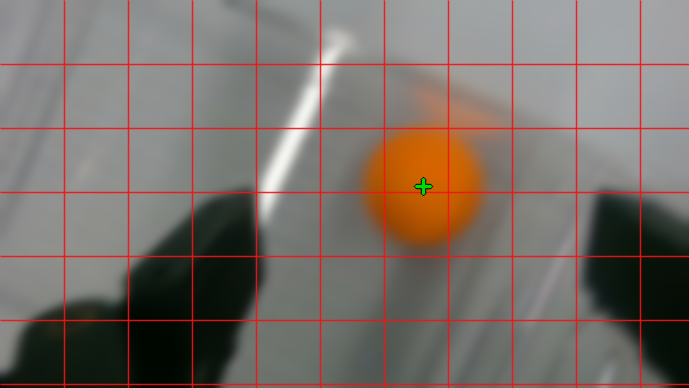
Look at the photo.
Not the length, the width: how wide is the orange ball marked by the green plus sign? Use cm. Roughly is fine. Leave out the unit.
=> 4
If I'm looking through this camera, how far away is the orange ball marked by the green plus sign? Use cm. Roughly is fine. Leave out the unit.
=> 13
